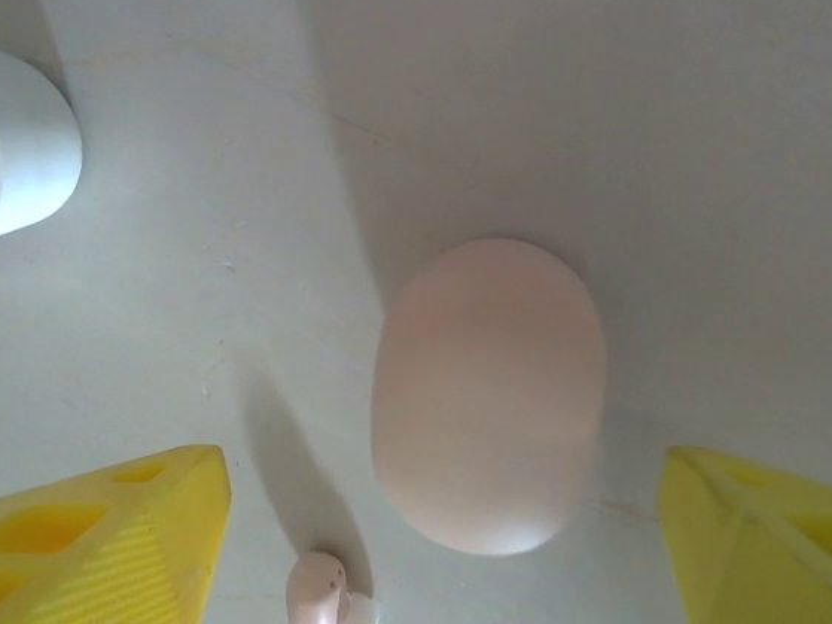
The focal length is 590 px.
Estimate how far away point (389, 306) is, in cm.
12.8
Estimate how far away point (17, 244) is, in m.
0.15
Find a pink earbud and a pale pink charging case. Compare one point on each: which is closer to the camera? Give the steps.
Pink earbud: at (322, 591), depth ≈ 14.4 cm
Pale pink charging case: at (488, 392), depth ≈ 9.9 cm
Depths: 9.9 < 14.4
Closer to the camera: pale pink charging case
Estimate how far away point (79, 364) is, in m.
0.15
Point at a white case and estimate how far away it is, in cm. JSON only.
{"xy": [15, 140], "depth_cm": 11.2}
